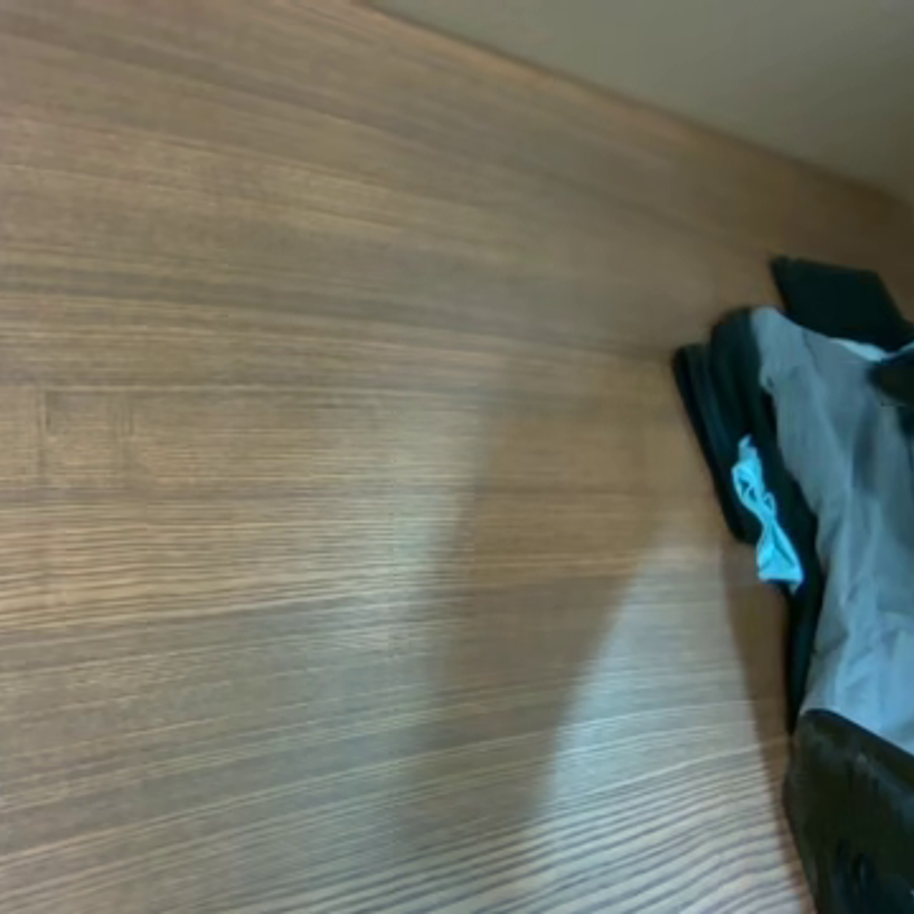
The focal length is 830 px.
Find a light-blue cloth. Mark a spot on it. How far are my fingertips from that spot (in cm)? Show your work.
Where the fingertips would meet: at (387, 750), depth ≈ 9.5 cm
Light-blue cloth: at (780, 569), depth ≈ 57.8 cm
Forward = object depth - fingertip depth = 57.8 - 9.5 = 48.3 cm
Right of the fingertips ≈ 27.2 cm
Down from the fingertips ≈ 4.4 cm
Total distance = √(forward² + right² + down²) = √(48.3² + 27.2² + 4.4²) = 55.6 cm
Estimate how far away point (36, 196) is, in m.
0.38
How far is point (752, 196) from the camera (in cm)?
73.5
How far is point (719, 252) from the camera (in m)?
0.68
